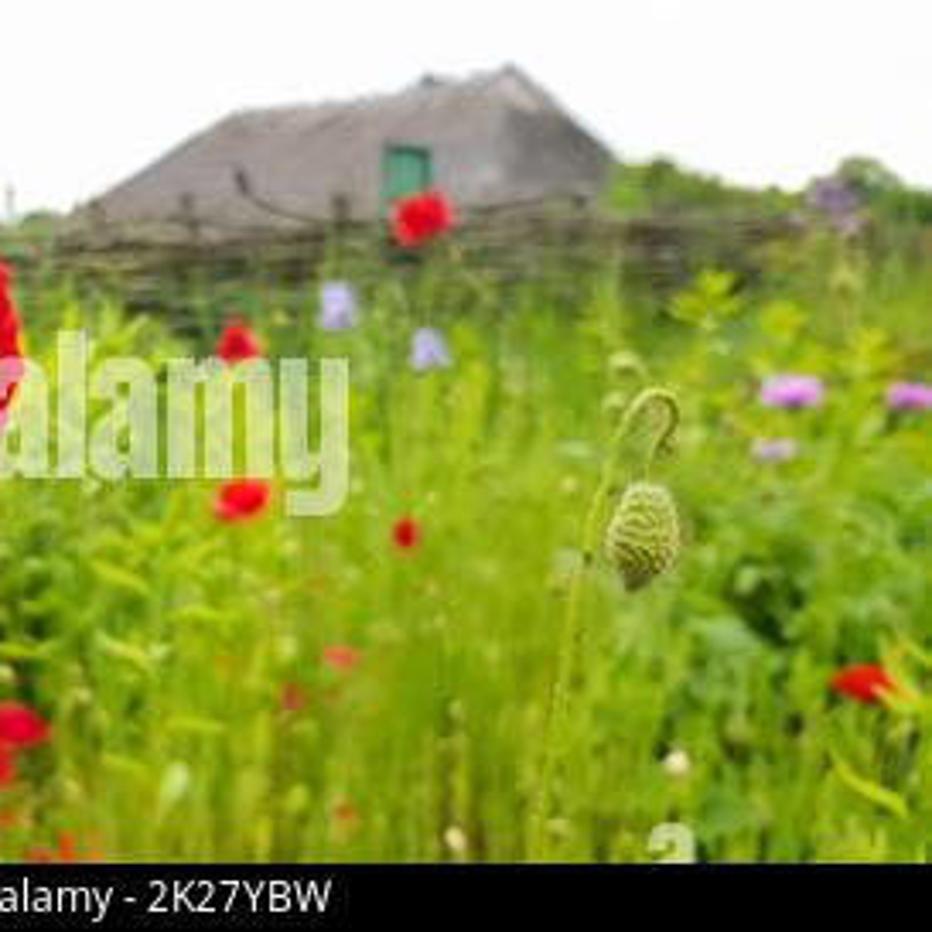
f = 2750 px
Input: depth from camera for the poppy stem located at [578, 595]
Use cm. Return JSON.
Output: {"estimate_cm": 80.7}
